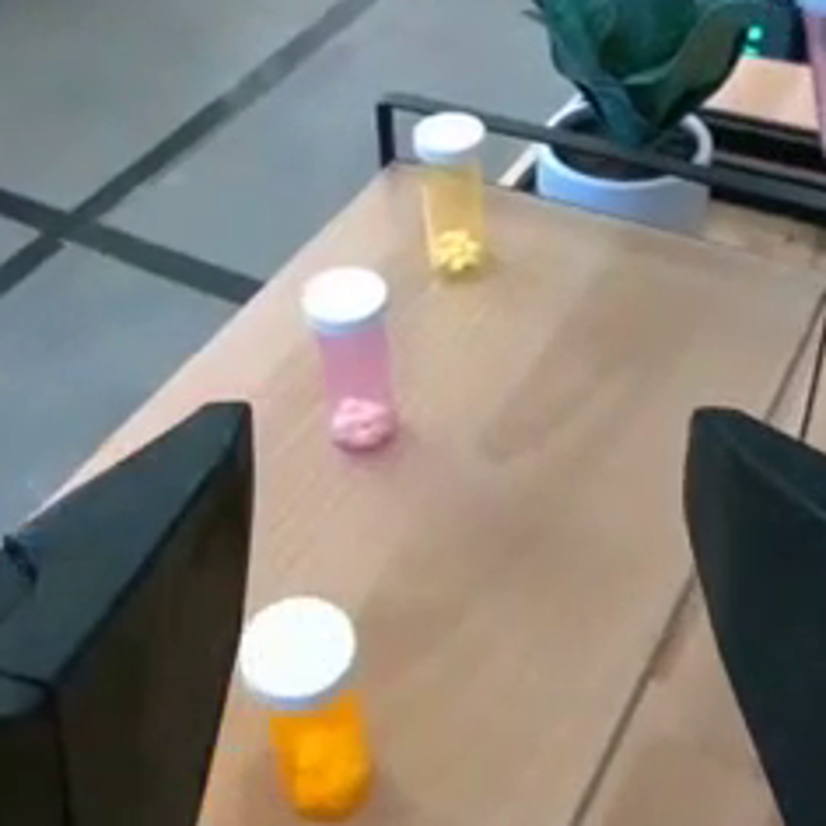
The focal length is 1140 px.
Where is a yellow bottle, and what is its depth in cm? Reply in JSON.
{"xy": [299, 638], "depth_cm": 25.9}
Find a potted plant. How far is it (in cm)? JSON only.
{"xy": [649, 33], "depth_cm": 56.8}
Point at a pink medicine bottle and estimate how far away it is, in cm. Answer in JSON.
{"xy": [348, 295], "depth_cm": 35.3}
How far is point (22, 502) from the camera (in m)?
1.706
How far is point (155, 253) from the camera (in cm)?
217.6
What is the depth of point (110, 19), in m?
3.002
